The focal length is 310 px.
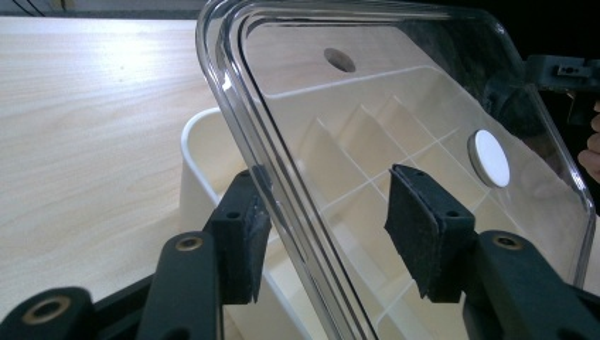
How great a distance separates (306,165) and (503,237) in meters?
0.191

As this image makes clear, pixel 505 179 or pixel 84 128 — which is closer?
pixel 84 128

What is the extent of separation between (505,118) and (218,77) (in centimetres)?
30.4

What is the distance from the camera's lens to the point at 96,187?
18.7 cm

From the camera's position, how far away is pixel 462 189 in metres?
0.272

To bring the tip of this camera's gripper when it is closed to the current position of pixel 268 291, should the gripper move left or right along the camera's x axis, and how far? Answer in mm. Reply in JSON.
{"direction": "left", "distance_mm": 22}

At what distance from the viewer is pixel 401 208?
0.299ft

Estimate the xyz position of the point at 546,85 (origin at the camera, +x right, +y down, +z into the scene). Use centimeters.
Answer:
(21.5, -7.4, 26.5)

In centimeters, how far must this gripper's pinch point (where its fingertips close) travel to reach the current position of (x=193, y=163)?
6.0

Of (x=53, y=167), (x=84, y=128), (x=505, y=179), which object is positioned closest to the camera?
(x=53, y=167)

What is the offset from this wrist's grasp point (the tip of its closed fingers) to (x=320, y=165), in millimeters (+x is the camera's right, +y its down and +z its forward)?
(6, -12, 130)

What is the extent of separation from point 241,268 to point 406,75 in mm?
275

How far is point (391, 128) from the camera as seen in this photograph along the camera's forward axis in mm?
315

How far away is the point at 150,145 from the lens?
8.65 inches

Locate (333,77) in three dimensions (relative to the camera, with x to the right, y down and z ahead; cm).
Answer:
(4.1, -11.4, 37.8)

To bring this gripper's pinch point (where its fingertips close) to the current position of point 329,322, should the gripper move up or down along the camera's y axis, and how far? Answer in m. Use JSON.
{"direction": "down", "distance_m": 0.036}

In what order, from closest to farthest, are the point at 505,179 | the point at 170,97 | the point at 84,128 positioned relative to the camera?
the point at 84,128, the point at 170,97, the point at 505,179

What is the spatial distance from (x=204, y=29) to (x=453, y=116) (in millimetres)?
277

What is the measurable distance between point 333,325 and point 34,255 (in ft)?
0.528

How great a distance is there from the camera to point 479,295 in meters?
0.067

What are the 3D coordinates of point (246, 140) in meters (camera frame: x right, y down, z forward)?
(-0.016, -0.009, 0.093)

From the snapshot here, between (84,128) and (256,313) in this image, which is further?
(84,128)

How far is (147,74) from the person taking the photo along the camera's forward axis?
25.8 centimetres

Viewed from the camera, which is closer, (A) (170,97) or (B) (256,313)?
(B) (256,313)

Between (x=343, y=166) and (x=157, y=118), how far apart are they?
147mm

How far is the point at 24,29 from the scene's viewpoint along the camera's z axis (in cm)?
23.4

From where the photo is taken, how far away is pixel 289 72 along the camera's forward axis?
0.343 meters
